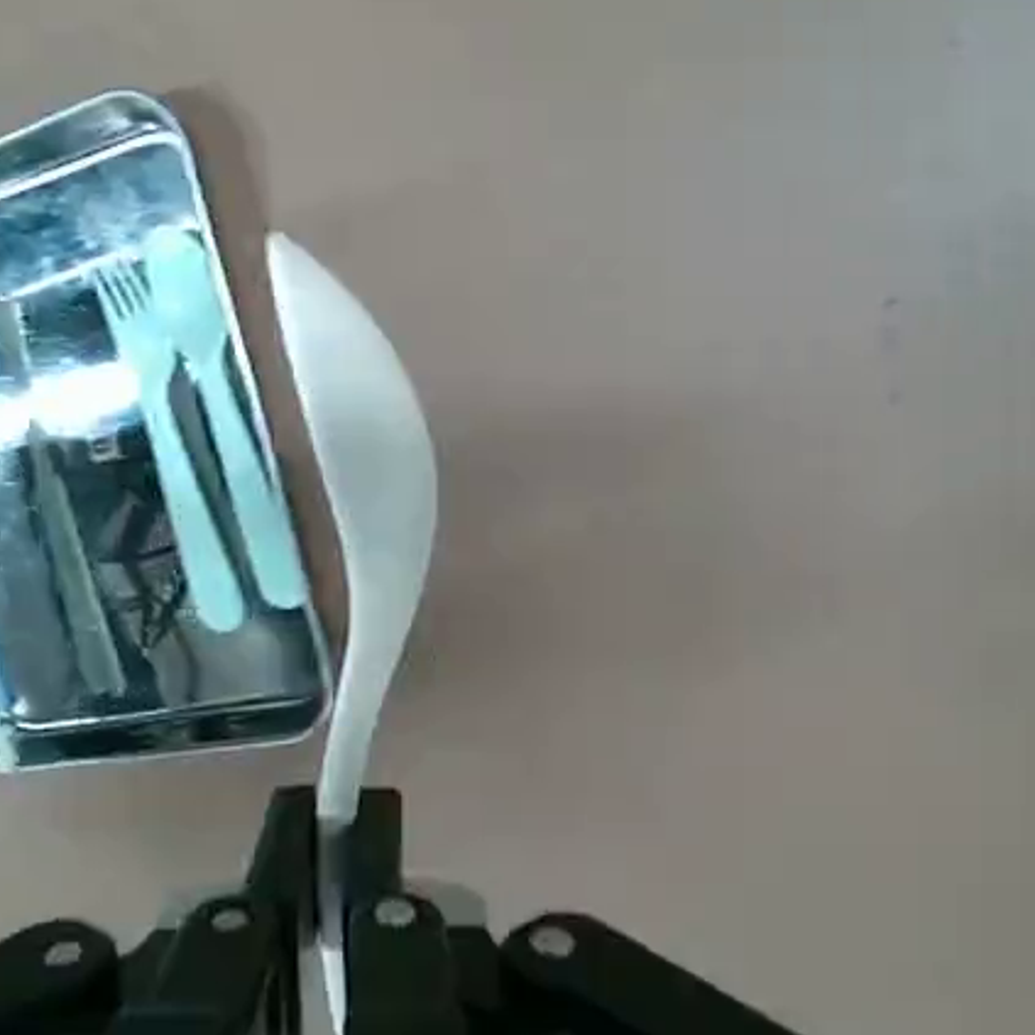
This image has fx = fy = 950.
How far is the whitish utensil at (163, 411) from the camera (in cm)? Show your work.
Physical size: about 15.9 cm
Edge pixels: (117, 262), (231, 629)
Apparent size = sqrt((231 - 117)^2 + (629 - 262)^2) = 384 px
Depth = focal length * physical size / apparent size = 950 * 15.9 / 384 = 39.3 cm
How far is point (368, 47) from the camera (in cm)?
33.8
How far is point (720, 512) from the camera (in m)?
0.33
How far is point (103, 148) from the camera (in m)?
0.37
